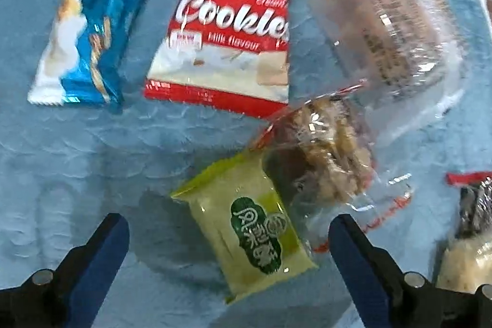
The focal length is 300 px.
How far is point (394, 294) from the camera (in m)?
0.063
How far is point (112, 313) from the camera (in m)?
0.126
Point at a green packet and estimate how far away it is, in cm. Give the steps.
Pixel: (236, 205)
Opposite edges: (209, 242), (283, 206)
Size in pixels = sqrt((283 - 209)^2 + (242 - 206)^2) = 82 px
Physical size ≈ 3.6 cm
Distance = focal length * physical size / size in pixels = 300 * 3.6 / 82 = 13.2 cm
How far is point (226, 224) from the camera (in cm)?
12.5
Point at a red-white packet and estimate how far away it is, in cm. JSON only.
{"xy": [222, 53], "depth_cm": 13.4}
